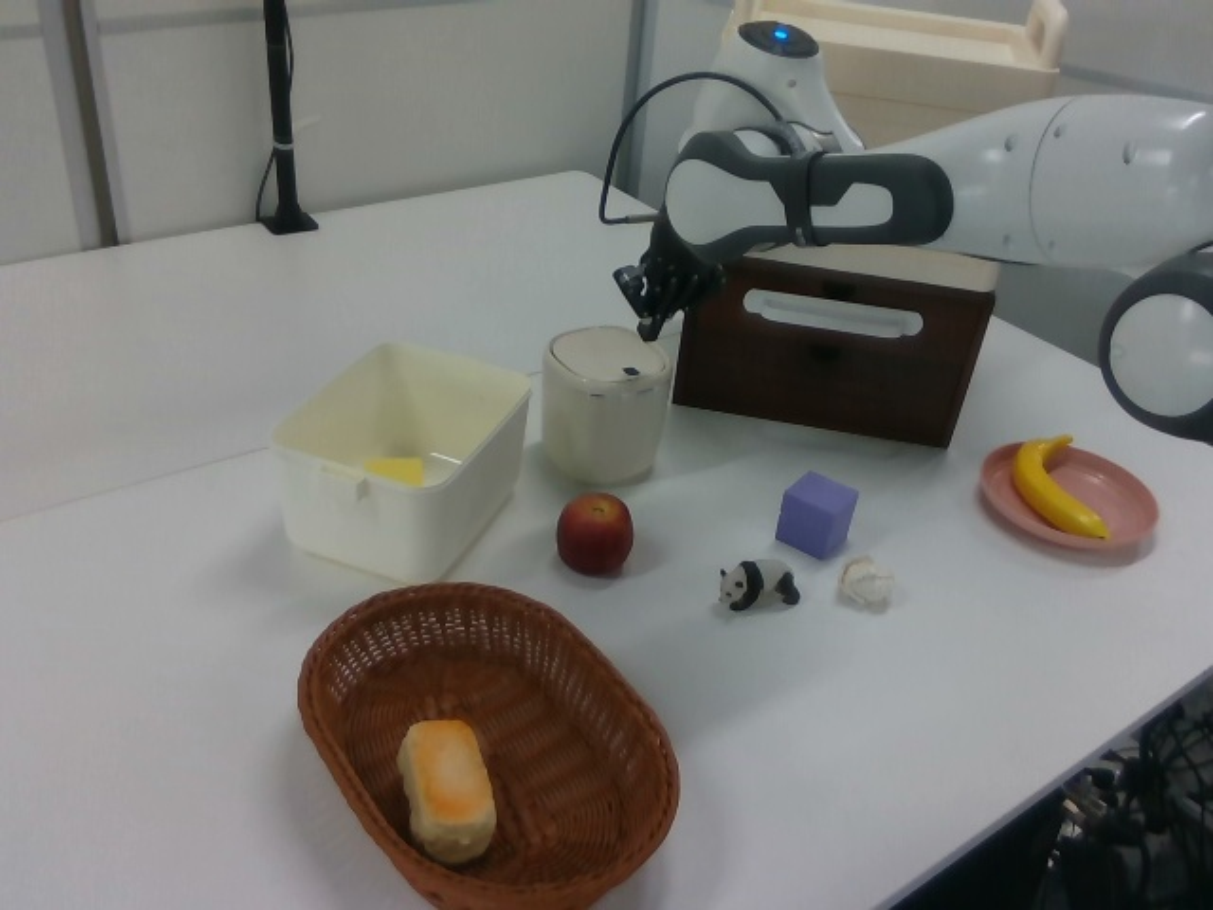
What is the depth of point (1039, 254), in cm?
76.0
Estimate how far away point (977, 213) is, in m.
0.761
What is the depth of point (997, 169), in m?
0.747
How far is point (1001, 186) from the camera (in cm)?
74.6
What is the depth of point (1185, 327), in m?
0.613
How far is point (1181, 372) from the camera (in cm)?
61.7
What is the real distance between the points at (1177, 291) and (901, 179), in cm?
21.1
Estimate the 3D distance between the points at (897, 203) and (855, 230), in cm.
3.9
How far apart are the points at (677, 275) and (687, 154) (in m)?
0.230
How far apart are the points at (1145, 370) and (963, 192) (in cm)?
18.9
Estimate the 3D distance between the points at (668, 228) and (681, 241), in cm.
1.8
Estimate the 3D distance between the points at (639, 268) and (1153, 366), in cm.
57.7
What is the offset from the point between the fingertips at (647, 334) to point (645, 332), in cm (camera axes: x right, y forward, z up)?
-0.3, -1.5, 0.0
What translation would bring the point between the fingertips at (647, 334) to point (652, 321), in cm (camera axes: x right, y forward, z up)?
0.5, -2.8, 1.1
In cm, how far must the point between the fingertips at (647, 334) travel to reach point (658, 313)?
4.8
